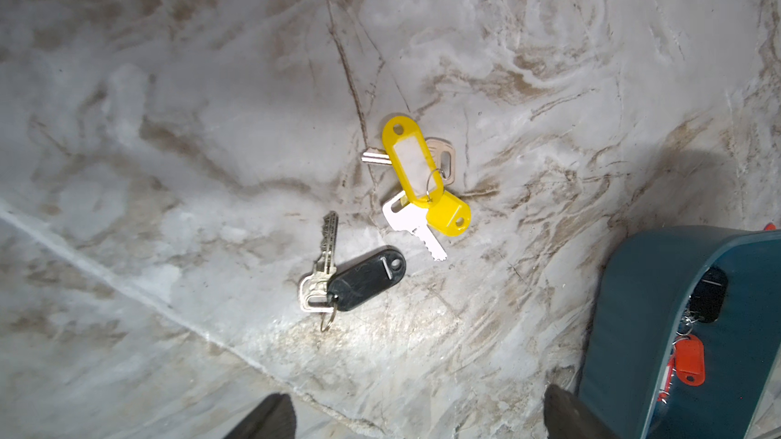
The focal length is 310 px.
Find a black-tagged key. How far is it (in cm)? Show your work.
Location: (374, 273)
Edges: (334, 297), (404, 257)
Size in pixels = √((404 - 334)² + (297 - 257)²) = 81 px
True size ≈ 4.5 cm
Distance from the camera = focal length × true size / size in pixels = 310 × 4.5 / 81 = 17.2 cm
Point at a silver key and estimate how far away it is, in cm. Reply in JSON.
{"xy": [405, 219], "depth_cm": 18.1}
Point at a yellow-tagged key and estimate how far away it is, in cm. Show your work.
Location: (405, 145)
Edges: (394, 170), (430, 154)
Size in pixels = √((430 - 394)² + (170 - 154)²) = 39 px
True size ≈ 2.1 cm
Distance from the camera = focal length × true size / size in pixels = 310 × 2.1 / 39 = 16.7 cm
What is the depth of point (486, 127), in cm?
18.6
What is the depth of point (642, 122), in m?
0.23
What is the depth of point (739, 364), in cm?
27.9
